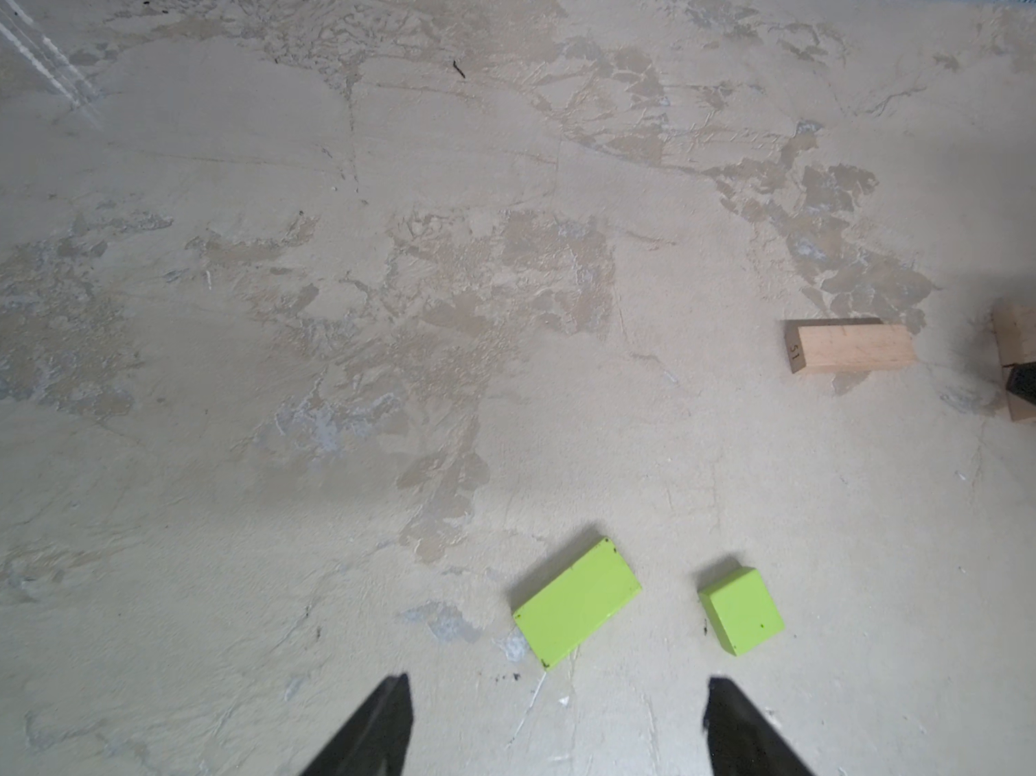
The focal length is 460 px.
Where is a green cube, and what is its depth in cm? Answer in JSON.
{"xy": [742, 611], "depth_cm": 23.5}
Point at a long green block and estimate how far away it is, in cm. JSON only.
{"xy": [577, 602], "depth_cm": 22.9}
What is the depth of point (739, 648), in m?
0.230
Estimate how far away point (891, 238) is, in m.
0.331
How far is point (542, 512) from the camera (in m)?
0.253
